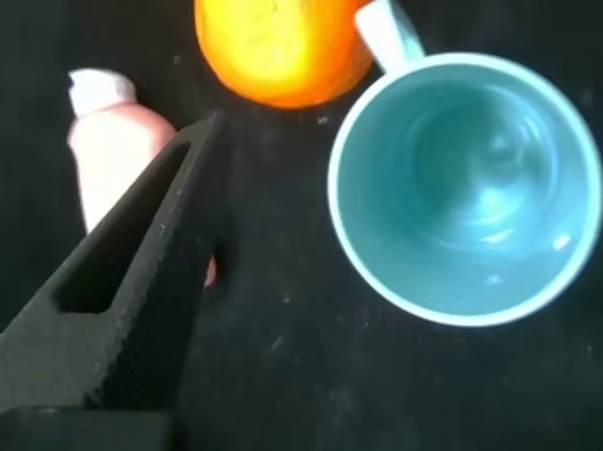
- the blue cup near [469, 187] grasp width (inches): 3
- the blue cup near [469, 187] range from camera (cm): 24
